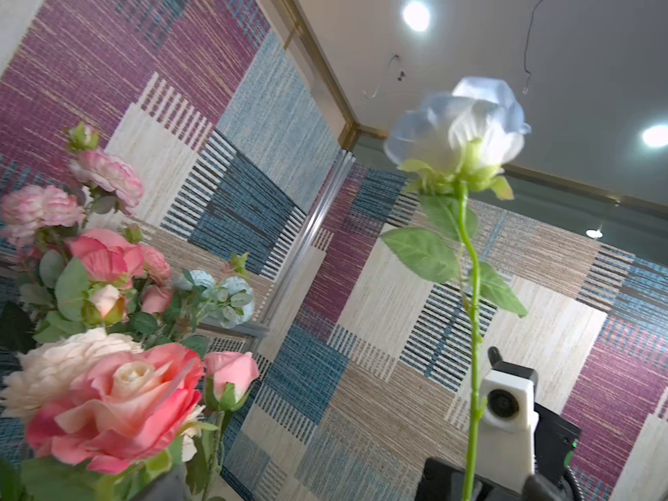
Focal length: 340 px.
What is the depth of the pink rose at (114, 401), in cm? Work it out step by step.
Actual size ≈ 5.8 cm
Edge pixels: (89, 368), (155, 455)
Size in the image = √((155 − 89)² + (455 − 368)²) = 109 px
Depth = focal length × actual size ÷ size in the image = 340 × 5.8 ÷ 109 = 18.1 cm
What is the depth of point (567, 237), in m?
0.786
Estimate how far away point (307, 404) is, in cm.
95.3
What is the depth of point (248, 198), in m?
0.816
